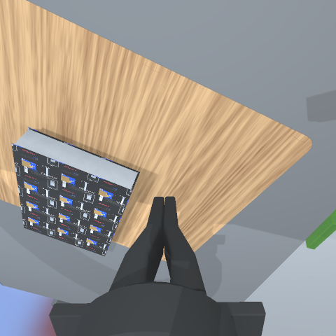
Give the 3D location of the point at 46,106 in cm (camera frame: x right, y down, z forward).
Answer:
(-13.8, -7.0, 29.9)

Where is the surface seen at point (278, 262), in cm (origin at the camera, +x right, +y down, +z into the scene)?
(18.4, 15.7, 43.1)

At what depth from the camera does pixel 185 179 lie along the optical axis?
0.34 metres

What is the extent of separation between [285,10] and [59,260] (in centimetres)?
65.9

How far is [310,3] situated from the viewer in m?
0.18

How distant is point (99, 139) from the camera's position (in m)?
0.32

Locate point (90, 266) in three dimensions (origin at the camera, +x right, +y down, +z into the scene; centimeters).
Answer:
(-18.3, 23.3, 62.0)

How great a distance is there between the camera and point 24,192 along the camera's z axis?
1.243ft

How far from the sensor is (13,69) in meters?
0.27

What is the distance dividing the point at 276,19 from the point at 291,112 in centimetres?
8.4

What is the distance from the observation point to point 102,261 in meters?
0.58

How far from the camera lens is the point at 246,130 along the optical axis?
0.26 meters

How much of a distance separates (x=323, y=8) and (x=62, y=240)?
47.8 centimetres

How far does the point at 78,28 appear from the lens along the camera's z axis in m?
0.23

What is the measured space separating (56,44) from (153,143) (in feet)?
0.44

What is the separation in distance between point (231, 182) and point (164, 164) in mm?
86

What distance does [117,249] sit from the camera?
1.722 ft
